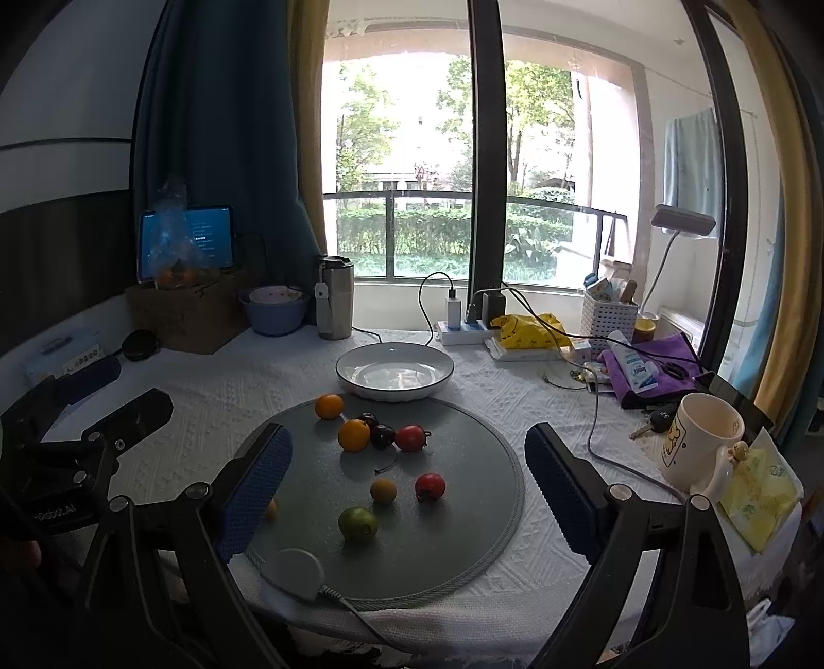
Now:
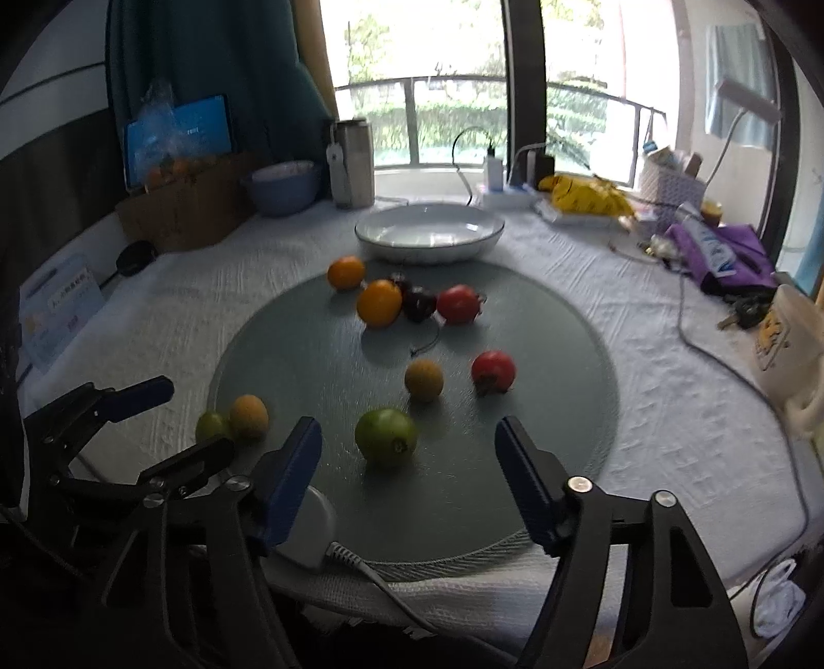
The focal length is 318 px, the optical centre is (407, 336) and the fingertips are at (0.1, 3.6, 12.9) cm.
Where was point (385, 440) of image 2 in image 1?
[357, 525]
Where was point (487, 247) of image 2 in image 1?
[438, 388]
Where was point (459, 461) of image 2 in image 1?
[406, 540]
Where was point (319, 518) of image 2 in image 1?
[313, 570]
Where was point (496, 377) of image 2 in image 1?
[431, 491]
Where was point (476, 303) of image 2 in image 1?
[423, 438]
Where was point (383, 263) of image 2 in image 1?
[357, 398]
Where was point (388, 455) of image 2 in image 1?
[359, 534]
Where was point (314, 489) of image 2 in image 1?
[309, 552]
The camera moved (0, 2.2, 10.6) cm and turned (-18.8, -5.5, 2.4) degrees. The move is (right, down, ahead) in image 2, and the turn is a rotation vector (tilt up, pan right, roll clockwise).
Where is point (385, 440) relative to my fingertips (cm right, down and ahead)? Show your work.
Same point in image 1: (357, 525)
Lens distortion: too large to triangulate
Depth by eye ≈ 14.7 cm
Right of the camera ≈ -1.1 cm
Down from the camera ≈ 5.0 cm
Offset = (right, down, depth) - fingertips = (-1.1, 5.0, 14.7) - (0.1, 3.6, 12.9) = (-1.2, 1.4, 1.8) cm
Would closing now pinch that exact spot? maybe
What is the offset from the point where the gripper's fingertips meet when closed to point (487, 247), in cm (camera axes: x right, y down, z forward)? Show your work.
Same point in image 1: (438, 388)
Lens distortion: too large to triangulate
Depth by eye ≈ 32.4 cm
Right of the camera ≈ 8.6 cm
Down from the camera ≈ -9.6 cm
Offset = (right, down, depth) - fingertips = (8.6, -9.6, 32.4) - (0.1, 3.6, 12.9) = (8.5, -13.2, 19.5) cm
Would closing now pinch that exact spot? no
